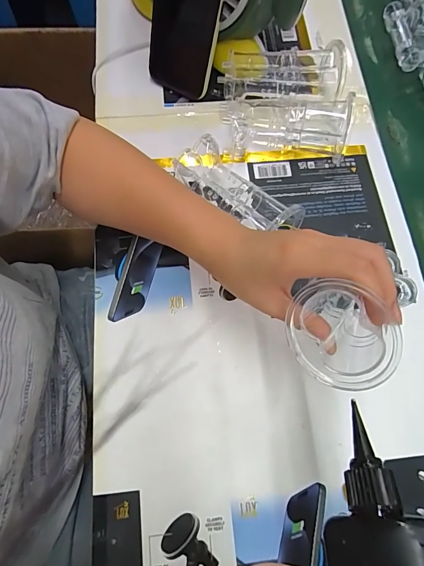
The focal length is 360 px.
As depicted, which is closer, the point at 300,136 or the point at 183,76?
the point at 300,136

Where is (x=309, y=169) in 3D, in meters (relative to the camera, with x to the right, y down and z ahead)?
(0.113, -0.130, 0.412)

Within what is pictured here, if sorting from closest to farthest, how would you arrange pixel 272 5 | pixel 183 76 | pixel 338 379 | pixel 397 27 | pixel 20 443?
1. pixel 338 379
2. pixel 20 443
3. pixel 272 5
4. pixel 397 27
5. pixel 183 76

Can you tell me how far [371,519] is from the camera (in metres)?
0.176

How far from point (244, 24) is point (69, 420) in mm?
484

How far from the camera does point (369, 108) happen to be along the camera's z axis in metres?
0.443

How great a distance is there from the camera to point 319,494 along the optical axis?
1.025 feet

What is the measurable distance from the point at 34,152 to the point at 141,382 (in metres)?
0.222

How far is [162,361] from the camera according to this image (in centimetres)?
34.4

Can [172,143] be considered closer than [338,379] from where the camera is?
No

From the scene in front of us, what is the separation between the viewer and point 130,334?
347 mm

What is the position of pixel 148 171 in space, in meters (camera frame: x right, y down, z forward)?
(-0.057, -0.101, 0.324)

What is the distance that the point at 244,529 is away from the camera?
302 millimetres

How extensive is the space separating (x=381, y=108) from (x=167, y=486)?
542 millimetres

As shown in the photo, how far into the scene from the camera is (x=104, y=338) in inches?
13.57

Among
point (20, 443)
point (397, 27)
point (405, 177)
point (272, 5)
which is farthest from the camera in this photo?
point (405, 177)

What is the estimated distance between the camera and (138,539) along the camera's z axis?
11.81 inches

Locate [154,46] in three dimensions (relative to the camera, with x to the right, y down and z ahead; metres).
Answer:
(-0.083, -0.341, 0.515)

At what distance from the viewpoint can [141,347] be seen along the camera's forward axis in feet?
1.131

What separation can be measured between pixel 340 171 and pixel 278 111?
3.87 inches

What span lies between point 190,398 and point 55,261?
317mm

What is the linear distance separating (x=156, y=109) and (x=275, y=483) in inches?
16.65

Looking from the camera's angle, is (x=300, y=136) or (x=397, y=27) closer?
(x=300, y=136)
